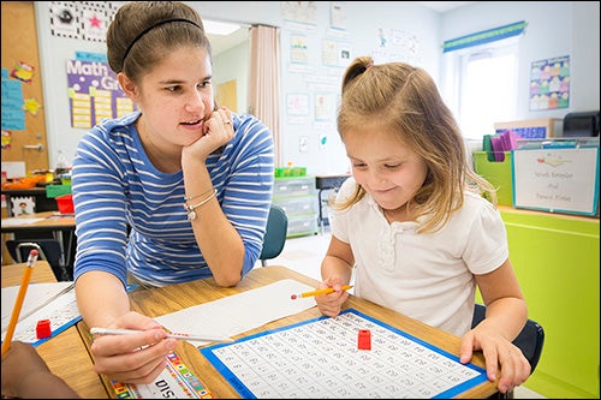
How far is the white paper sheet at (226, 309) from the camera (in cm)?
68.8
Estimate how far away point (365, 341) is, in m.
0.521
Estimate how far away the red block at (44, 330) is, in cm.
60.2
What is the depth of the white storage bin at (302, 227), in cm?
418.4
